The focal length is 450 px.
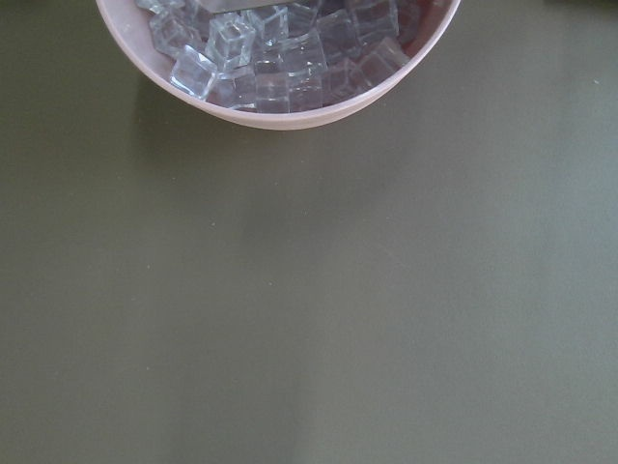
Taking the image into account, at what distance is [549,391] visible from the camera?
294 millimetres

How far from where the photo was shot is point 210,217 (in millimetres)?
315

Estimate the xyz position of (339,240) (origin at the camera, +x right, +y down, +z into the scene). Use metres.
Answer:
(0.020, 0.007, 0.310)

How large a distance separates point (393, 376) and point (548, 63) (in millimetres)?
245

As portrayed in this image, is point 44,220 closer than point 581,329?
No

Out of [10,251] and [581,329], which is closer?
[581,329]

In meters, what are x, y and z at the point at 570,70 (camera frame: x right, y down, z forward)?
(0.184, -0.113, 0.315)

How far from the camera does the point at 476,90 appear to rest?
0.316m

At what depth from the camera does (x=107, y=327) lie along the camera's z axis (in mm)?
311

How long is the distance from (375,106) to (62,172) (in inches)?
9.08

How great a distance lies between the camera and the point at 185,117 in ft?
1.062

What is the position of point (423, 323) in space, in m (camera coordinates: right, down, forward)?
(0.076, 0.063, 0.302)

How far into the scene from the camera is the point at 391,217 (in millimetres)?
310

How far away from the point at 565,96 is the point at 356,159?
0.153m

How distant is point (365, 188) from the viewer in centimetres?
31.3

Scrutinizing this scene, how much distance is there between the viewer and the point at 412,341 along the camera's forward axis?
301 mm

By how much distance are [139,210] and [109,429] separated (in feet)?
0.497

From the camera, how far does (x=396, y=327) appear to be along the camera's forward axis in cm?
30.2

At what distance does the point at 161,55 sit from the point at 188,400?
0.225 meters

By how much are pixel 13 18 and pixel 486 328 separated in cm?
41.4
